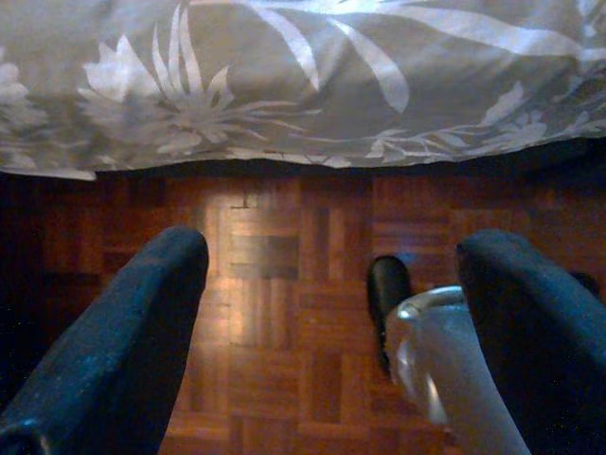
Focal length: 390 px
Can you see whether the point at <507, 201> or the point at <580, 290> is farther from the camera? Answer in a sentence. The point at <507, 201> is further.
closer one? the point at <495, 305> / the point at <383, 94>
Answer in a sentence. It's the point at <495, 305>.
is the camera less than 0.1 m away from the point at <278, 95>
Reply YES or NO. NO
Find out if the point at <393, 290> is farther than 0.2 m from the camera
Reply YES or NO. YES
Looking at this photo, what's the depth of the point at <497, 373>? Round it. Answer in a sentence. It's roughly 0.08 m from the lens.
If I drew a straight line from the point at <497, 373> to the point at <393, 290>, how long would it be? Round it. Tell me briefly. Looks like 0.55 m.
